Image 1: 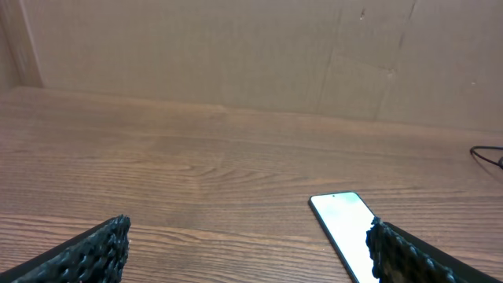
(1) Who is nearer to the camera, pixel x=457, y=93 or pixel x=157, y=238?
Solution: Between pixel x=457, y=93 and pixel x=157, y=238, the one that comes first in depth is pixel x=157, y=238.
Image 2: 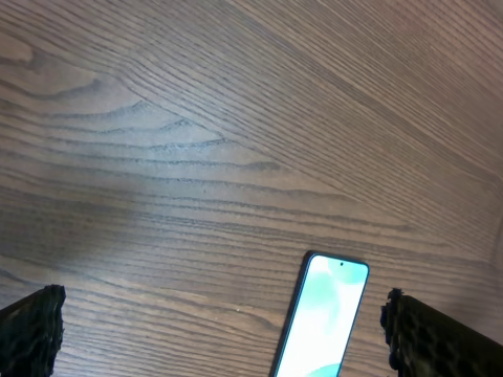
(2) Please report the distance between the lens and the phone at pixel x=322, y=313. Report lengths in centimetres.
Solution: The range from the camera to the phone at pixel x=322, y=313 is 31.2 centimetres.
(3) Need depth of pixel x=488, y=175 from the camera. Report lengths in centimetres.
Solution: Along the camera's viewing axis, pixel x=488, y=175 is 42.6 centimetres out.
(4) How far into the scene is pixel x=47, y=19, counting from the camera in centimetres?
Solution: The camera is separated from pixel x=47, y=19 by 19.0 centimetres.
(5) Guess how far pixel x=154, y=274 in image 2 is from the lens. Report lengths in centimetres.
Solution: The depth of pixel x=154, y=274 in image 2 is 24.1 centimetres.
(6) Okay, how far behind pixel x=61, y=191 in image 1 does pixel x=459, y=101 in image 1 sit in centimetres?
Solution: Behind pixel x=61, y=191 in image 1, at a greater camera distance, sits pixel x=459, y=101 in image 1, by 27.2 centimetres.
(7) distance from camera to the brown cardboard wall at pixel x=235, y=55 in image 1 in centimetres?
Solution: The distance between the camera and the brown cardboard wall at pixel x=235, y=55 in image 1 comes out to 56.0 centimetres.
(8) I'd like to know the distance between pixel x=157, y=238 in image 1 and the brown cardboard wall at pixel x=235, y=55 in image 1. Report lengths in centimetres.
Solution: A string stretched from pixel x=157, y=238 in image 1 to the brown cardboard wall at pixel x=235, y=55 in image 1 would measure 41.3 centimetres.
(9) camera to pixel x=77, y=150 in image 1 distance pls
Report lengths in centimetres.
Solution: Pixel x=77, y=150 in image 1 has a depth from the camera of 40.6 centimetres.
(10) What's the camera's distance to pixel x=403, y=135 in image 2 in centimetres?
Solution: Along the camera's viewing axis, pixel x=403, y=135 in image 2 is 34.6 centimetres out.
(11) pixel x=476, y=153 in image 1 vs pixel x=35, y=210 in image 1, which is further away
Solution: Between pixel x=476, y=153 in image 1 and pixel x=35, y=210 in image 1, the more distant from the lens is pixel x=476, y=153 in image 1.
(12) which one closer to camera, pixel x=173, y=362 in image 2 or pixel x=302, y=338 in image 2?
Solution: Between pixel x=173, y=362 in image 2 and pixel x=302, y=338 in image 2, the lens is nearest to pixel x=173, y=362 in image 2.
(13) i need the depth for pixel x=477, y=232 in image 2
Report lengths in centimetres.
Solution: From where the picture was taken, pixel x=477, y=232 in image 2 is about 43.2 centimetres away.
